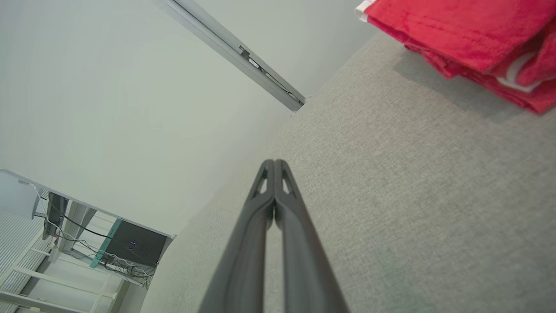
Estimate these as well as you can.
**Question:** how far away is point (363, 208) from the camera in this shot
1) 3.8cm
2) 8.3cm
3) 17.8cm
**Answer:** 3

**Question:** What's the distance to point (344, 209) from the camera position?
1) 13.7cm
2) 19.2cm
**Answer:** 2

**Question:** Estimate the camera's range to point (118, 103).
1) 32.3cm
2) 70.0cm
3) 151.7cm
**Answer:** 2

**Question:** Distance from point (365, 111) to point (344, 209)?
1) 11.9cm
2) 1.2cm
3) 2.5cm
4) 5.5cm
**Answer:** 1

